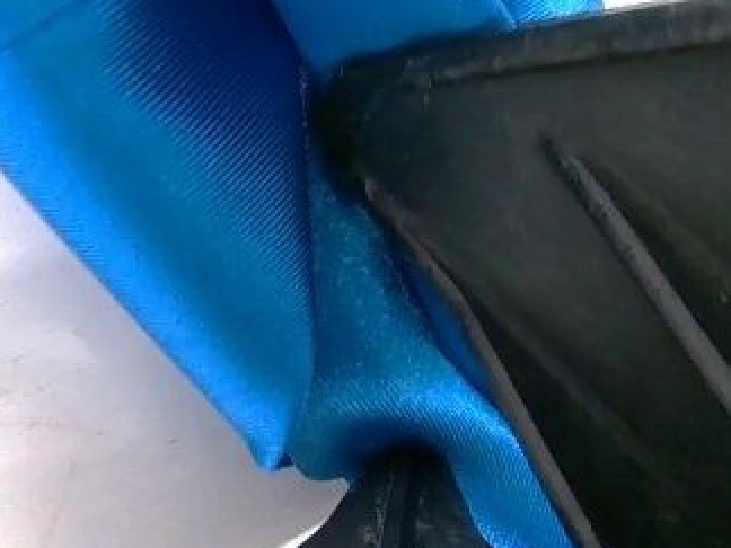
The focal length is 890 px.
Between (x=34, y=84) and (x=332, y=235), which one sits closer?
(x=34, y=84)

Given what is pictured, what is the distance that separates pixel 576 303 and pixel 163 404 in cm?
6.3

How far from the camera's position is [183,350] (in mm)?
109

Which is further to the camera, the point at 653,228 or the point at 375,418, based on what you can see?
the point at 375,418

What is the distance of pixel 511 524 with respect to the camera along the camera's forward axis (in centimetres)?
13.0

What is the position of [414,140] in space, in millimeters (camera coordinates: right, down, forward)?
(6, -15, 100)

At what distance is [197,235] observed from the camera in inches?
4.02

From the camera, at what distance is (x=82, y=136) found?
9.1 cm

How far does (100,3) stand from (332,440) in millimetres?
64

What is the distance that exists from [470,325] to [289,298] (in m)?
0.026

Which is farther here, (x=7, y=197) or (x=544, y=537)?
(x=544, y=537)

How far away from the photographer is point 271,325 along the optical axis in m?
0.113

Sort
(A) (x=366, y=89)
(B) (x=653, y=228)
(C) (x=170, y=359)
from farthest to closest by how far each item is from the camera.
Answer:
(C) (x=170, y=359) → (A) (x=366, y=89) → (B) (x=653, y=228)

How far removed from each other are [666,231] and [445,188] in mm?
29

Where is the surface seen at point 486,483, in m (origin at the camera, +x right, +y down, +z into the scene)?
(0.018, 0.031, 0.129)

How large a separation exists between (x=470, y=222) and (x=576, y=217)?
15 mm

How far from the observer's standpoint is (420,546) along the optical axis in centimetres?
9.6

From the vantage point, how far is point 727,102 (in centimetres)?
6.9

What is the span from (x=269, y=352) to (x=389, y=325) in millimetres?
16

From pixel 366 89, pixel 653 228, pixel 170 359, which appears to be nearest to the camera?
pixel 653 228

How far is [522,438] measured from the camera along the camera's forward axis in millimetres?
90

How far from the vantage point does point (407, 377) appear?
121 millimetres

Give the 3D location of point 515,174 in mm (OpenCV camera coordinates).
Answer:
(15, -10, 90)
